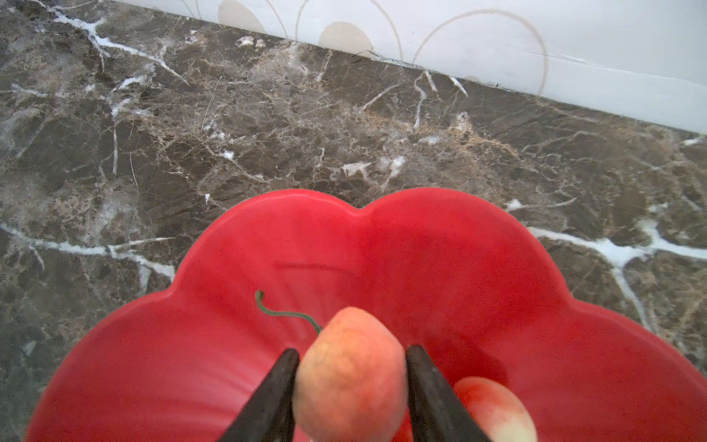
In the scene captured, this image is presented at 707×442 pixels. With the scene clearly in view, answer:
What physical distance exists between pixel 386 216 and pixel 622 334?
9.2cm

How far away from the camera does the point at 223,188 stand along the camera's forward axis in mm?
178

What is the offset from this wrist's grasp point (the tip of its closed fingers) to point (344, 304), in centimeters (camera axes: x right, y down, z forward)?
(-0.5, -0.8, 3.9)

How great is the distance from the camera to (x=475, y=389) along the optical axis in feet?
0.351

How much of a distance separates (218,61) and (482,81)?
0.734 feet

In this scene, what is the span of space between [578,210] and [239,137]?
23.5cm

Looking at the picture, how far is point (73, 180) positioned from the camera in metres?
0.191

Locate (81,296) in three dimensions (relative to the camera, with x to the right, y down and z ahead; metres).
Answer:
(-0.178, 0.047, 0.162)

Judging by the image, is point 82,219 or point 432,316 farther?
point 82,219

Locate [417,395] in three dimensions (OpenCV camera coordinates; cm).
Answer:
(2.1, 5.2, 7.8)

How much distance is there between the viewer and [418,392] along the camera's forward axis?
7.6 cm

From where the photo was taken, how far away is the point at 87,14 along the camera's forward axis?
256 mm

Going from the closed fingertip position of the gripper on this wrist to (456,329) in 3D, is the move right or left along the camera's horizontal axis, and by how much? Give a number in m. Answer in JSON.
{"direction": "right", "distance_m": 0.051}

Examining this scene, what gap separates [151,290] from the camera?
0.522 ft

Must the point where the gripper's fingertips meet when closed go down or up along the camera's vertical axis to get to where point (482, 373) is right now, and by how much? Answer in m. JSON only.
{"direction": "down", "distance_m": 0.019}

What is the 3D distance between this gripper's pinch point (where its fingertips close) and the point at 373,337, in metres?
0.025

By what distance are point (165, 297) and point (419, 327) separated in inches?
4.68

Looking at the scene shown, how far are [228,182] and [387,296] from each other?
0.135 metres

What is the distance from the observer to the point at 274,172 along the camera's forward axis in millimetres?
179

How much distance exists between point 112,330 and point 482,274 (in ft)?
0.520

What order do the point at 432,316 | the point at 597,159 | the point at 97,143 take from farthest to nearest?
1. the point at 97,143
2. the point at 597,159
3. the point at 432,316

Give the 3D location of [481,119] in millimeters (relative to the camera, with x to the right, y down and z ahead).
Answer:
(93, -67, 178)

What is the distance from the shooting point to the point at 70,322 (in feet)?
0.516

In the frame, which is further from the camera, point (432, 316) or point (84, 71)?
point (84, 71)

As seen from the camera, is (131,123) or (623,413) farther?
(131,123)

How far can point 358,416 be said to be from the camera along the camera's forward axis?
6.6 centimetres

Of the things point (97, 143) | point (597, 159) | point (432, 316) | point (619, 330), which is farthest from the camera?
point (97, 143)
